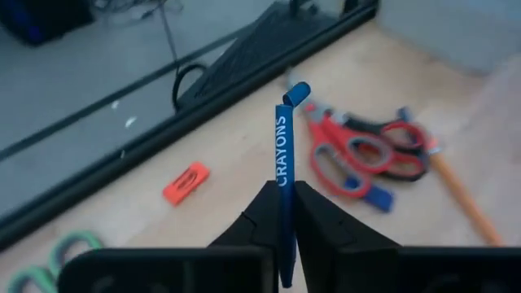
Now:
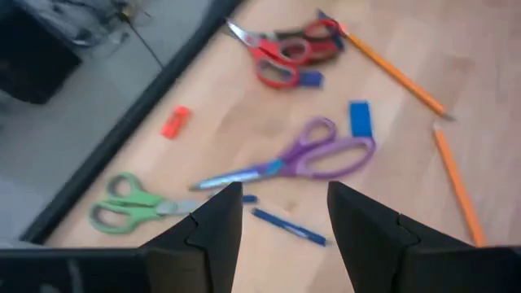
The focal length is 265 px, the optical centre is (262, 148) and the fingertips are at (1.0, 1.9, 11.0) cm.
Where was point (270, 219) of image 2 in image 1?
out of view
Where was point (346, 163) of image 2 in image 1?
out of view
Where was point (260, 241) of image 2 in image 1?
out of view
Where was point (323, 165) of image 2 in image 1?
out of view
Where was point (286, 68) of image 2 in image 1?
[351, 171]
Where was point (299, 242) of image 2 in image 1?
out of view
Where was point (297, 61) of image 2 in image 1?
[368, 167]
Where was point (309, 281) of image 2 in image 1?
out of view
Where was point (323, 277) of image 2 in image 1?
out of view
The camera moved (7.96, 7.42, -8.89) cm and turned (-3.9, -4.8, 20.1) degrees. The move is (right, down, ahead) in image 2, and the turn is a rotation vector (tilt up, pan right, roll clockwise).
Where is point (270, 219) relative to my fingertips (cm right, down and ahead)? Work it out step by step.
Match in image 1: out of view, so can't triangulate
Depth ~ 26.8 cm
Right of the camera = (x - centre x) * depth / focal length = (270 - 262) * 26.8 / 265 = 0.8 cm
Down from the camera = (y - centre y) * depth / focal length = (219 - 148) * 26.8 / 265 = 7.2 cm
From the fingertips = (right, down, depth) - fingertips = (0.8, 7.2, 26.8) - (1.0, 1.9, 11.0) = (-0.2, 5.3, 15.8) cm
Would closing now pinch that exact spot? no
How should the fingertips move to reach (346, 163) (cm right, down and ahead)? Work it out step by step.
Match in image 1: out of view, so can't triangulate
Depth ~ 27.8 cm
Right of the camera = (x - centre x) * depth / focal length = (346 - 262) * 27.8 / 265 = 8.8 cm
Down from the camera = (y - centre y) * depth / focal length = (163 - 148) * 27.8 / 265 = 1.6 cm
From the fingertips = (right, down, depth) - fingertips = (8.8, 1.6, 27.8) - (1.0, 1.9, 11.0) = (7.8, -0.3, 16.8) cm
Would closing now pinch that exact spot? no
